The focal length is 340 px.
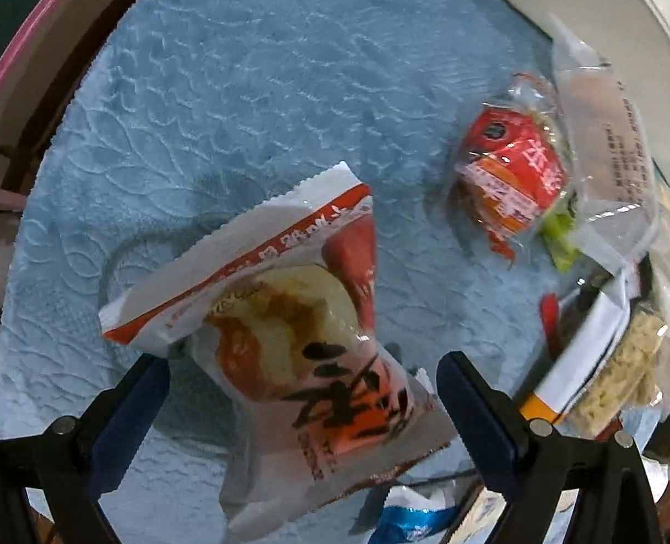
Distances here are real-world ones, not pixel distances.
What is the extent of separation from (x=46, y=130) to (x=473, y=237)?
104.7 cm

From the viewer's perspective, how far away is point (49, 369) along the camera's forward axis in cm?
11.0

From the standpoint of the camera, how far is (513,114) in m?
0.110

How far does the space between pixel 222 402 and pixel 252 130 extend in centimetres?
11.4

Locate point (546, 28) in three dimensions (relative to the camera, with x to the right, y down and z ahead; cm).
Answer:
(13.5, -14.4, 13.5)

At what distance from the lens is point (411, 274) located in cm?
14.7

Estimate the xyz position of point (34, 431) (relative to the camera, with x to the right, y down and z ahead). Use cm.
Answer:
(-15.4, 8.7, 11.0)

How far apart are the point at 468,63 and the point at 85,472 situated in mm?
217

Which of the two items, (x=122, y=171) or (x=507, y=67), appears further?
(x=507, y=67)

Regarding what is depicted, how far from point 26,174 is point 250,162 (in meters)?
1.006

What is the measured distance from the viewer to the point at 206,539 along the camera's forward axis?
14.3 cm

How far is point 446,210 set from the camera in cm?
14.7

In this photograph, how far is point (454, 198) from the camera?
14.7cm

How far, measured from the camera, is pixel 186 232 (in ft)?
0.397

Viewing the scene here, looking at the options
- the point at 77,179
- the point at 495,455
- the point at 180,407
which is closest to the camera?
the point at 495,455

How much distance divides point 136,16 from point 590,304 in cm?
28.8

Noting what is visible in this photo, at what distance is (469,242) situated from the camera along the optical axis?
15.2 cm

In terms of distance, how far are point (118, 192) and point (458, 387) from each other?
0.142 metres

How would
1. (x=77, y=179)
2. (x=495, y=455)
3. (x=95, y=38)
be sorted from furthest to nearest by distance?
1. (x=95, y=38)
2. (x=77, y=179)
3. (x=495, y=455)

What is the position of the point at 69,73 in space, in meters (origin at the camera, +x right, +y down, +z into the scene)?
(-0.719, -0.554, 0.598)

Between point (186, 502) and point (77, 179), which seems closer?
point (77, 179)

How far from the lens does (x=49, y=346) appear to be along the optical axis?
0.110 metres

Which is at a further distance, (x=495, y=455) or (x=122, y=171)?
(x=122, y=171)
